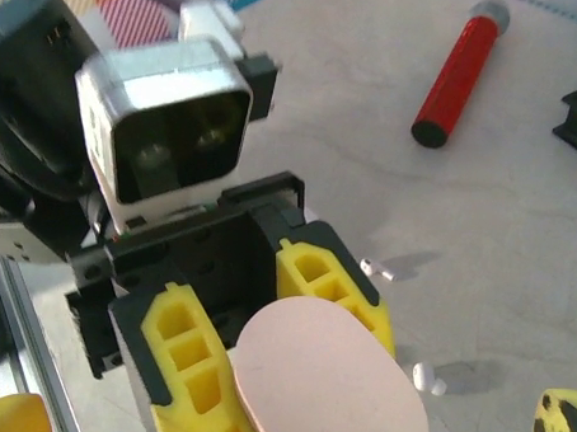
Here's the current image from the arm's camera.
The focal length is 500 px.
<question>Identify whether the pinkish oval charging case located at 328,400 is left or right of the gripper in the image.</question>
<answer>right</answer>
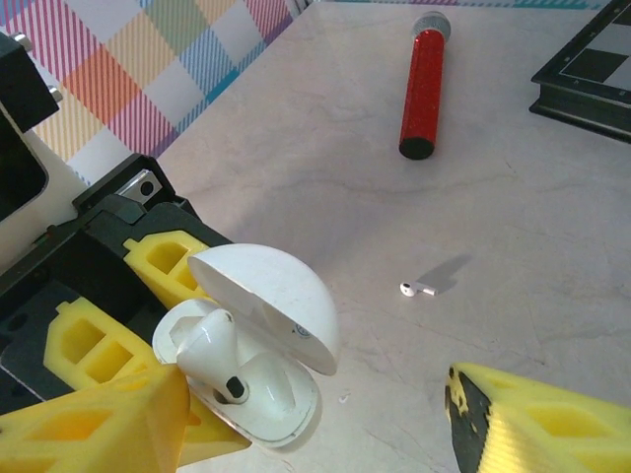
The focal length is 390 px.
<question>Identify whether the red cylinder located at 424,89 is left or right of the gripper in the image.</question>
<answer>right</answer>
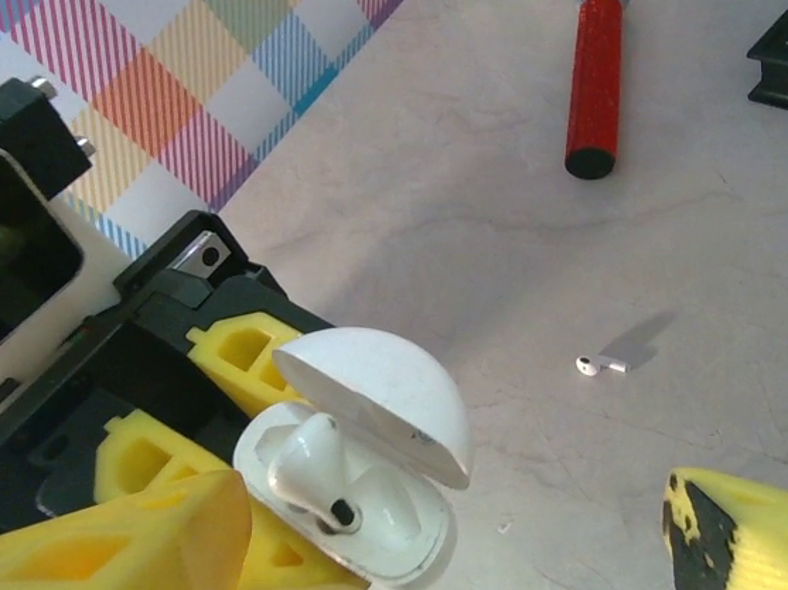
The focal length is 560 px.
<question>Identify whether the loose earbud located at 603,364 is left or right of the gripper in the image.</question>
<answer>right</answer>
